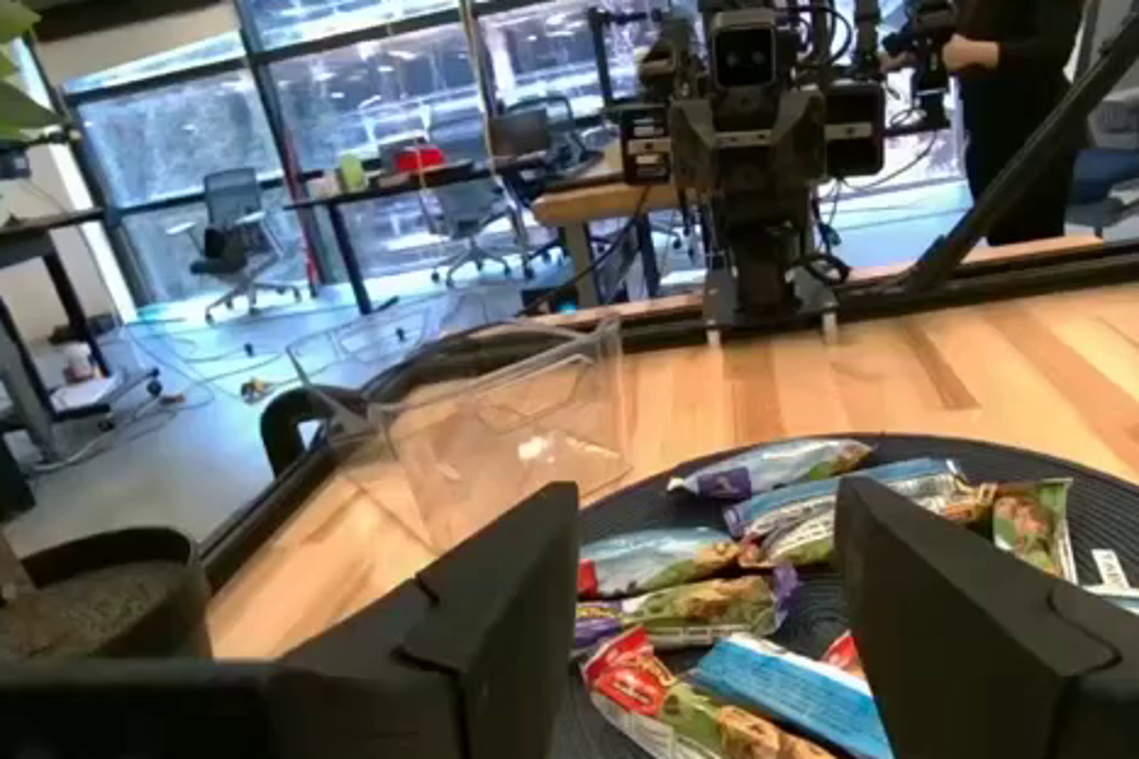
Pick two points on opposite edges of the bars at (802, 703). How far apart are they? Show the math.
Actual size ≈ 2.8 cm
Edge pixels: (791, 728), (822, 662)
Size in the image = √((822 − 791)² + (728 − 662)²) = 73 px
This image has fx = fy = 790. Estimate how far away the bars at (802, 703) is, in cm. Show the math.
Distance from the camera = focal length × actual size / size in the image = 790 × 2.8 / 73 = 30.3 cm
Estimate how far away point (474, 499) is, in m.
0.483
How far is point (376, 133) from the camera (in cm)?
456.4
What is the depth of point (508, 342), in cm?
79.5
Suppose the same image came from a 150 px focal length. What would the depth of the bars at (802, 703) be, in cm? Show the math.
Distance from the camera = focal length × actual size / size in the image = 150 × 2.8 / 73 = 5.8 cm
